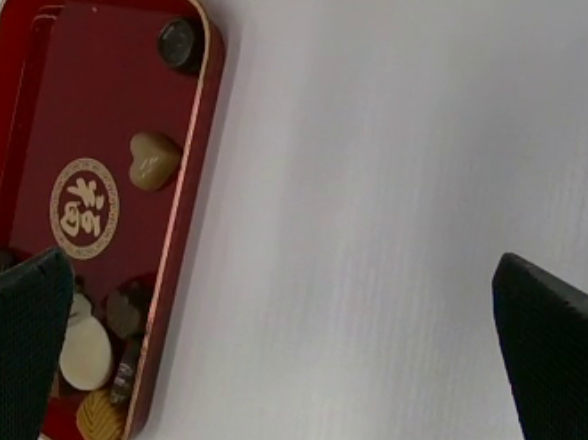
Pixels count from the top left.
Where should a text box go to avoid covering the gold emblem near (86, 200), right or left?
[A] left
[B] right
[B]
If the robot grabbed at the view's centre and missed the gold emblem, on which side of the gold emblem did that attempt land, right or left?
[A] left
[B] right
[B]
